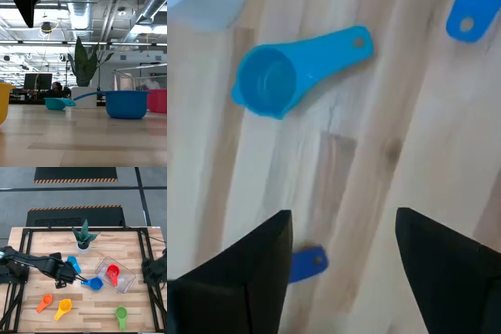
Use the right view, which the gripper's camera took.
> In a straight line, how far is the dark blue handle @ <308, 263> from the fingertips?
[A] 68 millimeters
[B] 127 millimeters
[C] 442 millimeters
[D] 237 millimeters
[D] 237 millimeters
